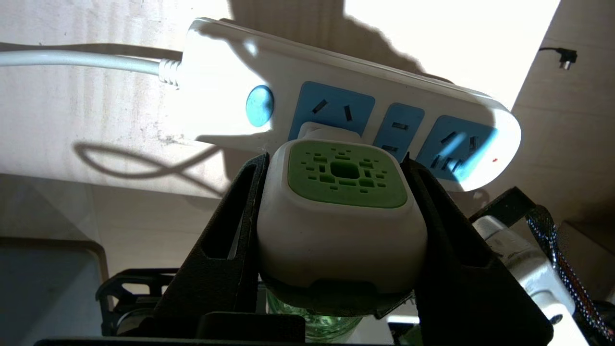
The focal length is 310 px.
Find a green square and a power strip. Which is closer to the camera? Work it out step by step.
Green square: at (340, 173), depth ≈ 9.0 cm
Power strip: at (265, 83), depth ≈ 12.6 cm
Depths: 9.0 < 12.6
Closer: green square
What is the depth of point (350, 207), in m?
0.076
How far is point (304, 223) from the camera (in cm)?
7.4
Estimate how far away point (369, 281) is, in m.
0.077
